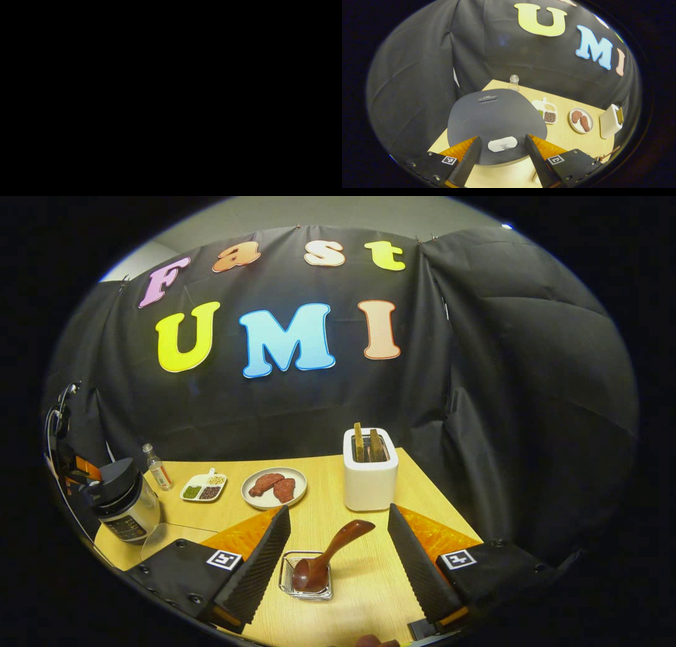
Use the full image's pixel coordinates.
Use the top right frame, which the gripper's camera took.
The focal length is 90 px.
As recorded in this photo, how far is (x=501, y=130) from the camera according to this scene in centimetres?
17.2

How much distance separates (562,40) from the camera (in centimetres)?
40.3

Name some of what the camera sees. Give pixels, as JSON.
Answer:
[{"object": "pale oval button", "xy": [502, 144]}, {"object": "rice cooker", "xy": [494, 117]}]

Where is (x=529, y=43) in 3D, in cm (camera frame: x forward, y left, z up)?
(48.2, -12.9, 35.5)

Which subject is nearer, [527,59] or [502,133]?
[502,133]

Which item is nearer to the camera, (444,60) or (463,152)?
(463,152)

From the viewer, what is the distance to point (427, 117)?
1.743 ft

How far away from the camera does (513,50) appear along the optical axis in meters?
0.534

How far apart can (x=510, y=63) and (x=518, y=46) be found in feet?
0.458

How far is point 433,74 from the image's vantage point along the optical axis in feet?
1.675

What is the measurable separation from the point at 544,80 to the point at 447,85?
30.16 inches

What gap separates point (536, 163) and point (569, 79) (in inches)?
25.77

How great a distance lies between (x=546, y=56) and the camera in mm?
507

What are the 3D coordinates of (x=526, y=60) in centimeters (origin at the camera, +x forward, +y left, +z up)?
(56.1, -11.7, 24.4)

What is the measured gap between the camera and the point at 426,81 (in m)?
0.475

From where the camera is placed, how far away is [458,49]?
56.3cm

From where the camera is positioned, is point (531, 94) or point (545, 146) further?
point (531, 94)

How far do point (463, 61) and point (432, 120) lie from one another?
65.5 cm
